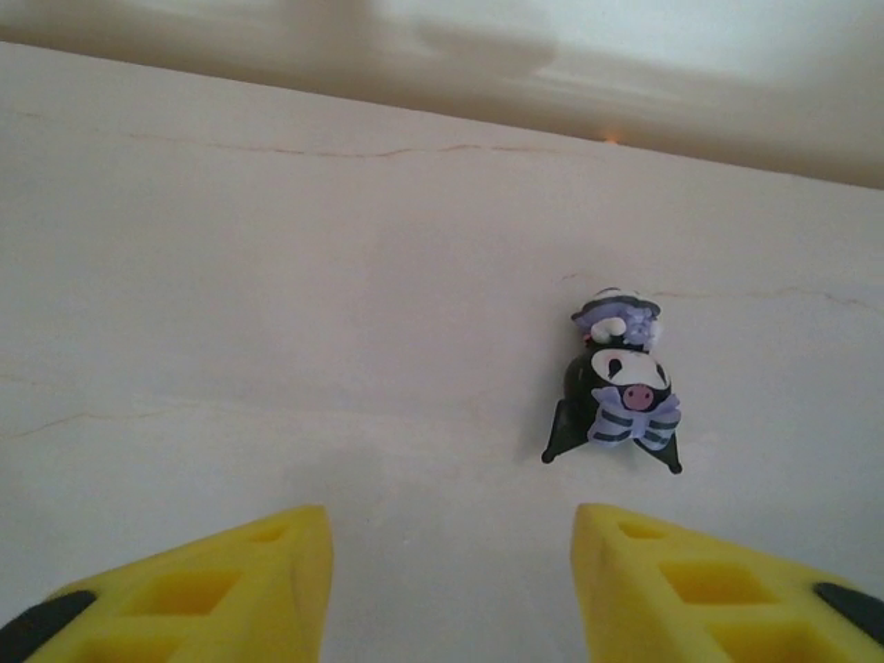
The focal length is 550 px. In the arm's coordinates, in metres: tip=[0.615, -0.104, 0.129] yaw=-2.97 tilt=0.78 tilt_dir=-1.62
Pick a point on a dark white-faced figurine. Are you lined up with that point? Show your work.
Dark white-faced figurine: pixel (618, 399)
Going straight down, the gripper lands at: (389, 518)
Gap right in the image ≈ 0.070 m
Gap up in the image ≈ 0.038 m
Image right, in the arm's axes = (cos(yaw), sin(yaw)) = (cos(-2.97), sin(-2.97)) = (-0.985, -0.171)
Image up, in the arm's axes = (-sin(yaw), cos(yaw)) = (0.171, -0.985)
Move = gap right · image right + gap up · image up = 0.070 · (-0.985, -0.171) + 0.038 · (0.171, -0.985) = (-0.062, -0.049) m
Goal = tip + move = (0.615, -0.104) + (-0.062, -0.049) = (0.553, -0.153) m
Distance to move = √((-0.062)² + (-0.049)²) = 0.079 m
Lined up (within 0.02 m)? 0.079 ≥ 0.02, so no
